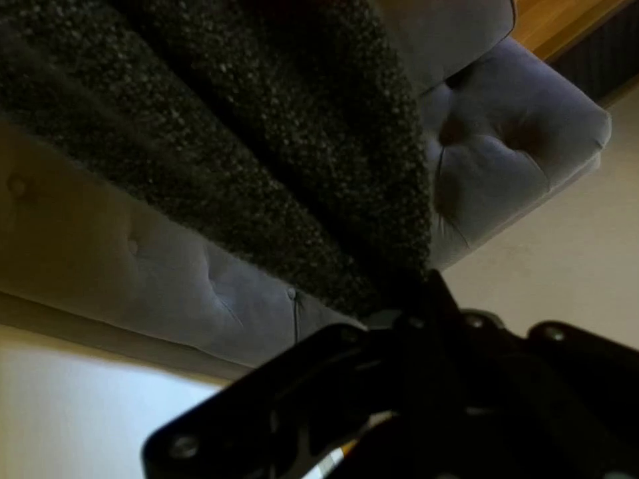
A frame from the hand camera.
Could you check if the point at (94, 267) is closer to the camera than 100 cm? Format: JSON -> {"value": true}
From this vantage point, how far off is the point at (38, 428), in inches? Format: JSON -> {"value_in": 22.6}
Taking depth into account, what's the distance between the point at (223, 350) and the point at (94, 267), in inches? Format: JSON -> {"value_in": 11.4}
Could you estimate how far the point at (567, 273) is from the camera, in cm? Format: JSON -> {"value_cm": 175.4}
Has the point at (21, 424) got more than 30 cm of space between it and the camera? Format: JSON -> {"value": true}
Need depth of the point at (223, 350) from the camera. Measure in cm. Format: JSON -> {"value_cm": 81.7}
